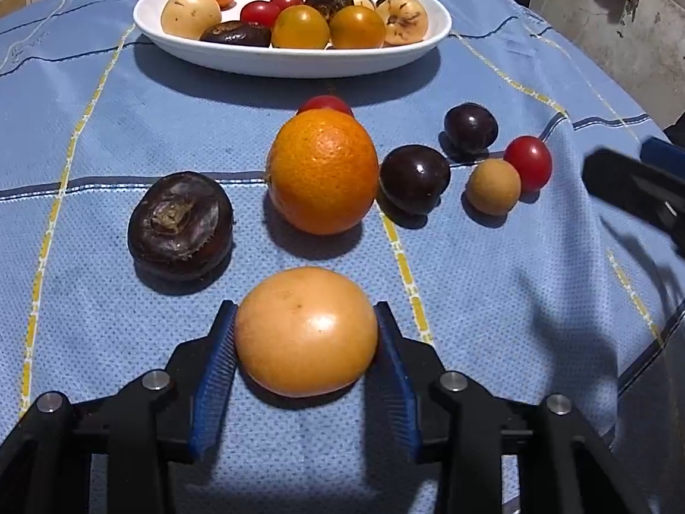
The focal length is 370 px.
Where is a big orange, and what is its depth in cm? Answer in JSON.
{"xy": [321, 170], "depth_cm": 12.0}
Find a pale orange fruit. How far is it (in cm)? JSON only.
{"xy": [305, 331], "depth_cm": 9.5}
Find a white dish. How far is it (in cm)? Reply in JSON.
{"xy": [291, 59], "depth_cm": 18.1}
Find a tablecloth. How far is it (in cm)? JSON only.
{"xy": [11, 306], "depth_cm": 11.9}
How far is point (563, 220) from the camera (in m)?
0.16
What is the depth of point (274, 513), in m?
0.09
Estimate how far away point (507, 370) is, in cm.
11.8
